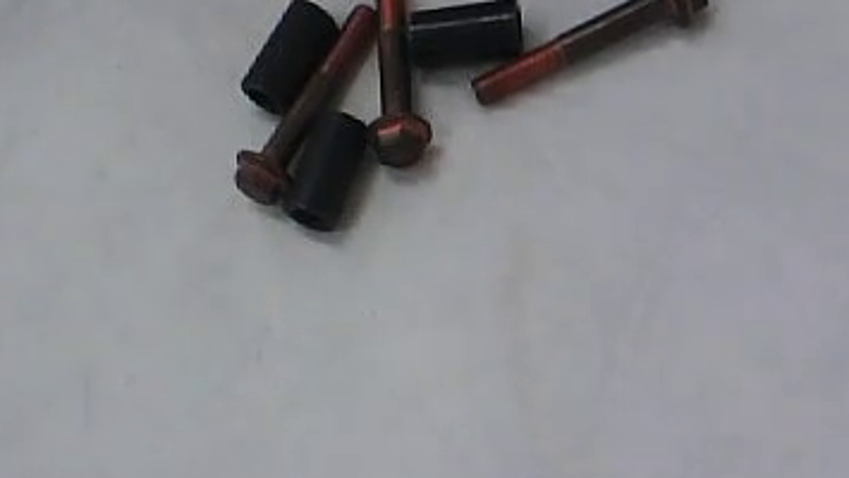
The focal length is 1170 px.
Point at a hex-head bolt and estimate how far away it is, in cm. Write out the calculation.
Location: (259, 170)
Edge pixels: (247, 197), (359, 5)
Span in the image = sqrt((359 - 247)^2 + (197 - 5)^2) = 222 px
True span: about 7.1 cm
Distance from the camera = focal length * true span / span in the image = 1170 * 7.1 / 222 = 37.4 cm
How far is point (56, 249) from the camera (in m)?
0.376
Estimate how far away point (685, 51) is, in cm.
34.9
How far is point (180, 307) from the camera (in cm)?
36.2
